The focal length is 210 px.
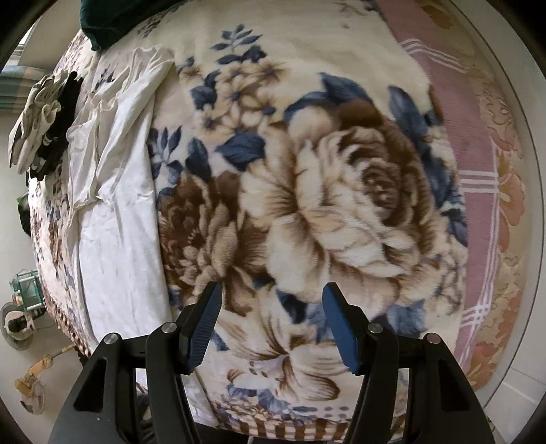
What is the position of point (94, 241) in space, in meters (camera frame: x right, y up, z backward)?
(-0.321, -0.016, -0.285)

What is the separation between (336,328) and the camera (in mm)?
90

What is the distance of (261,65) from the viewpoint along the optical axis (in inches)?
7.06

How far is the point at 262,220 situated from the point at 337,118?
12.1 cm

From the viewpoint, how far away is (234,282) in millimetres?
215

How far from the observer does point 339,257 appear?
0.600ft

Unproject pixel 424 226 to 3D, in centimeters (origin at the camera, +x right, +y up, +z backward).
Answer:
(13.9, 0.6, -15.5)

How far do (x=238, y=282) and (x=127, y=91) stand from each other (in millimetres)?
345

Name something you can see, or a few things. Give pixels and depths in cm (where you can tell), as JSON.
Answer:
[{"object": "flowered blanket", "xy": [334, 191], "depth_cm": 17.9}, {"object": "dark green cushion", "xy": [113, 20]}, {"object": "pink striped sheet", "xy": [474, 164]}]

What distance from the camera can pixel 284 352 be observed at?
0.679 ft

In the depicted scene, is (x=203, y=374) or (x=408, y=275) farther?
(x=203, y=374)

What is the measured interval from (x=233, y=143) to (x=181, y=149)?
0.067m

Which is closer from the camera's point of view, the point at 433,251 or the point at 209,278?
the point at 433,251

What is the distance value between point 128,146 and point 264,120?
20.2 cm

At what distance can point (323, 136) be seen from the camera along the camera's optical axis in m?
0.175

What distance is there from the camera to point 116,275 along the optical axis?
0.270 m

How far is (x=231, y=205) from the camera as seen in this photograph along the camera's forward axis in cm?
20.8

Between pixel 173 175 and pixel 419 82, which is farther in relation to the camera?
pixel 173 175
